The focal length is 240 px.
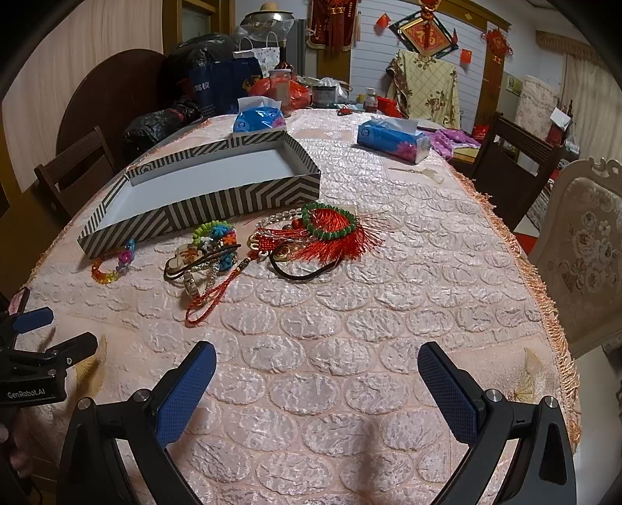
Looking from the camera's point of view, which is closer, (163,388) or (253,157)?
(163,388)

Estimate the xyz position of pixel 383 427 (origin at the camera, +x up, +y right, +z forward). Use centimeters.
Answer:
(-9.3, 4.3, 12.2)

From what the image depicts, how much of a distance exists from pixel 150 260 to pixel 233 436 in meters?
0.20

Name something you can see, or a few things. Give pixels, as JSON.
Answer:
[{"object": "padded chair", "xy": [582, 249]}, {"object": "green bead bracelet", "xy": [330, 220]}]

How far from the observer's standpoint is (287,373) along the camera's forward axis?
148 mm

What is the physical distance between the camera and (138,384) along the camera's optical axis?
132 mm

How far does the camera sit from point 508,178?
1.900 feet

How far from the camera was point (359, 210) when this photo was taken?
271 mm

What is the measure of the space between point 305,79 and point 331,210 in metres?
1.03

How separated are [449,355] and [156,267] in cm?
28.1

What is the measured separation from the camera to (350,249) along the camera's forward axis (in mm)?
223

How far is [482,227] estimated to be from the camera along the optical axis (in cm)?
26.1

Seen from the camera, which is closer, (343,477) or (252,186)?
(343,477)

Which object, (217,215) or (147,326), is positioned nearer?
(147,326)

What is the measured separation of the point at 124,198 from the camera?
0.32m

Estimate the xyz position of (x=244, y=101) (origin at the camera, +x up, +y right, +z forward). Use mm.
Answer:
(434, -169, 462)

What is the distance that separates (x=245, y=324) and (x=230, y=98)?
0.96 m

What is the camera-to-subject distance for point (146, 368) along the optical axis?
0.14 metres
